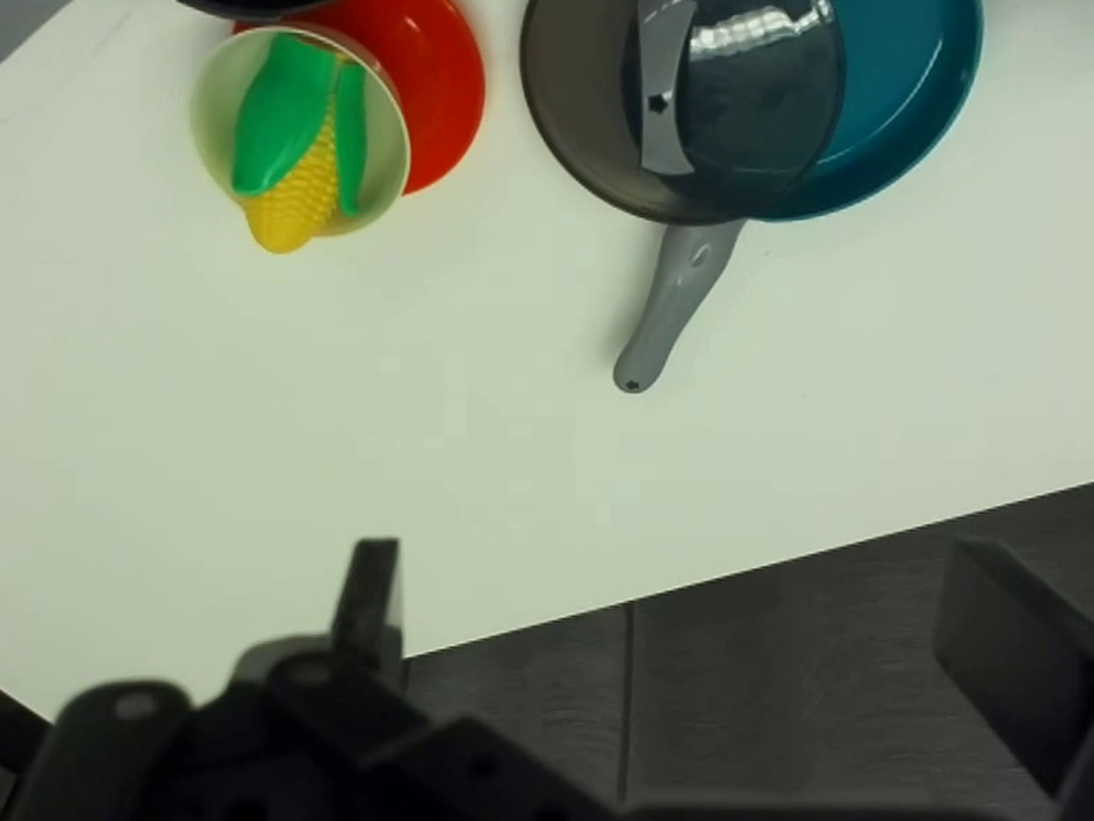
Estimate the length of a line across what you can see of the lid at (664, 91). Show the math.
Actual size: about 10.9 cm
Edges: (526, 91), (840, 91)
Size in pixels = 840 - 526 = 314 px
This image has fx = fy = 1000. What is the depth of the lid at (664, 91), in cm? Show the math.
Depth = focal length * actual size / size in pixels = 1000 * 10.9 / 314 = 34.7 cm
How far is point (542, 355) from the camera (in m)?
0.458
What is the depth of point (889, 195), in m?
0.387
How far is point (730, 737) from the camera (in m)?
0.833
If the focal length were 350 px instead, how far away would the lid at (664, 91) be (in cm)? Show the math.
Depth = focal length * actual size / size in pixels = 350 * 10.9 / 314 = 12.1 cm
